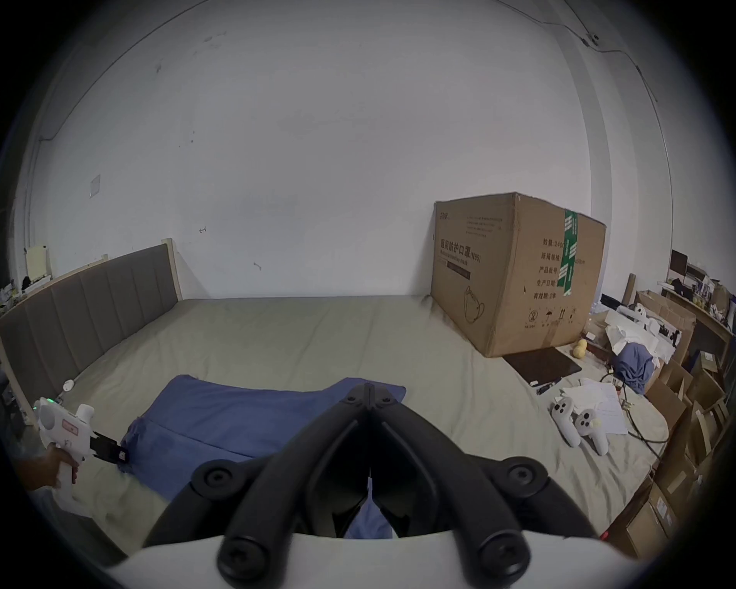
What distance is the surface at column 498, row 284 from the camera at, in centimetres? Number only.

56.6

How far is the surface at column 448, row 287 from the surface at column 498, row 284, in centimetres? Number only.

36.0

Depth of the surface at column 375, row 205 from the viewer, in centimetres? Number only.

101.3

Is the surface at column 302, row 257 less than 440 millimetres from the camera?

No.

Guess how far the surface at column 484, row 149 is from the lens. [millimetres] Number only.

916

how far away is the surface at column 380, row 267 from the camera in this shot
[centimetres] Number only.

111.8

